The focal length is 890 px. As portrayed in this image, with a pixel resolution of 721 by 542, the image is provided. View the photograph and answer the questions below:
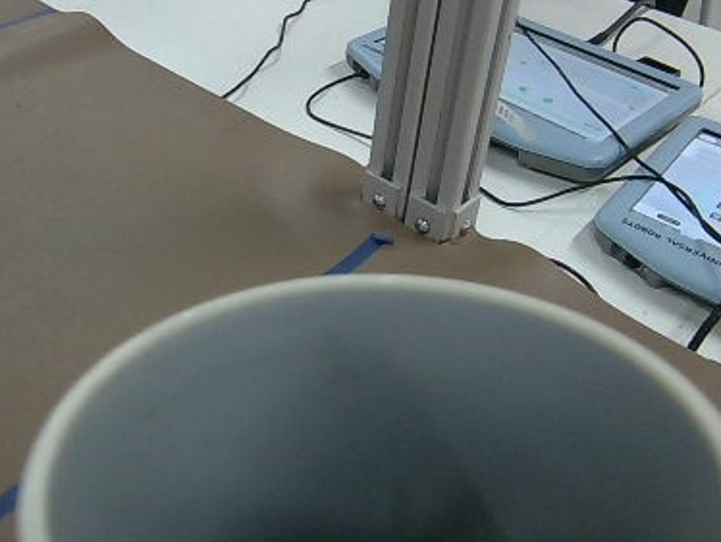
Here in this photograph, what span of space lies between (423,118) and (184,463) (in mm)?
381

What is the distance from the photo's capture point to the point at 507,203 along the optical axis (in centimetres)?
75.1

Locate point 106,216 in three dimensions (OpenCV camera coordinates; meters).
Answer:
(-0.152, -0.032, 0.524)

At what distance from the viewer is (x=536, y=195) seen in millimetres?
760

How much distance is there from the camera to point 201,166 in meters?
0.57

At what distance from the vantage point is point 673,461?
13.2 cm

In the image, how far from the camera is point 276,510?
0.16 m

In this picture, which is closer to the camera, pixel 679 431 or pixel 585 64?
pixel 679 431

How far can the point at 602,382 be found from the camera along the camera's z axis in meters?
0.14

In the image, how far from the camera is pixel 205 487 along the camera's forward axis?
141 millimetres

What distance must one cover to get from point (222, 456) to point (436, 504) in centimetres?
4.1

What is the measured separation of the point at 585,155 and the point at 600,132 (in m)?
0.05

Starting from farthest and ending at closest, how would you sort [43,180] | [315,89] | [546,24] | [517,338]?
[546,24] > [315,89] > [43,180] > [517,338]

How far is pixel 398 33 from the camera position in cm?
47.5

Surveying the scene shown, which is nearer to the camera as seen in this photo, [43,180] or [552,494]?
[552,494]

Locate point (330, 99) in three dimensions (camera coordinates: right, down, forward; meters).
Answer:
(-0.029, -0.170, 0.872)

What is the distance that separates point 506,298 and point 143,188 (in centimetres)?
44.2

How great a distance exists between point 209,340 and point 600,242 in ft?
2.04

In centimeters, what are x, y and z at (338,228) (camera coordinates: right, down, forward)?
(-1.3, -2.6, 53.6)

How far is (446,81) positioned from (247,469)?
1.166 feet

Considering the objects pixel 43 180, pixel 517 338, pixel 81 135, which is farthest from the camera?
pixel 81 135

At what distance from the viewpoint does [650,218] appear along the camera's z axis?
27.83 inches

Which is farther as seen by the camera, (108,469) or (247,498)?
(247,498)
